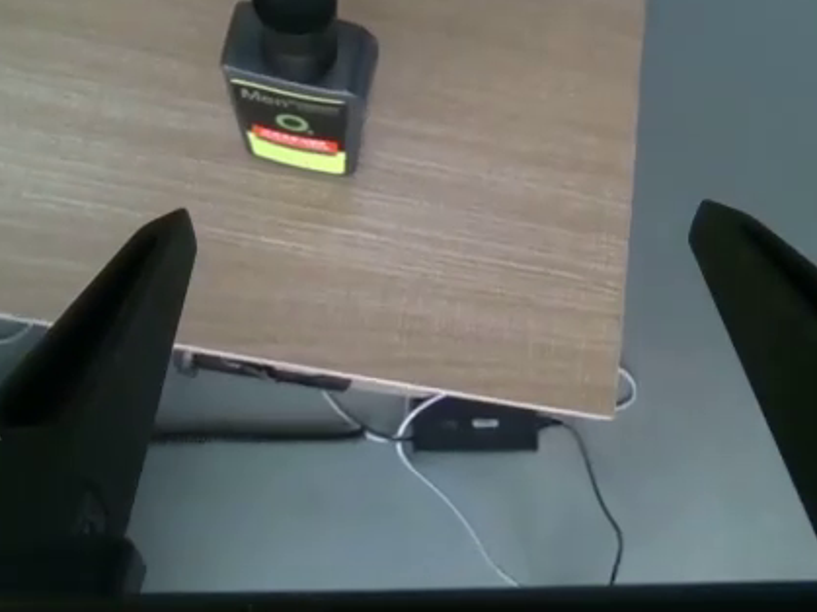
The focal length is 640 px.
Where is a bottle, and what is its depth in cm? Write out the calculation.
Location: (299, 55)
Edge pixels: (222, 55), (371, 76)
Apparent size = √((371 - 222)² + (76 - 55)²) = 150 px
Actual size ≈ 6.4 cm
Distance from the camera = focal length × actual size / apparent size = 640 × 6.4 / 150 = 27.3 cm
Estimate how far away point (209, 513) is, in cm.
101.5
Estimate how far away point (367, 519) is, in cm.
103.3
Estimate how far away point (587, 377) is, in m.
0.354
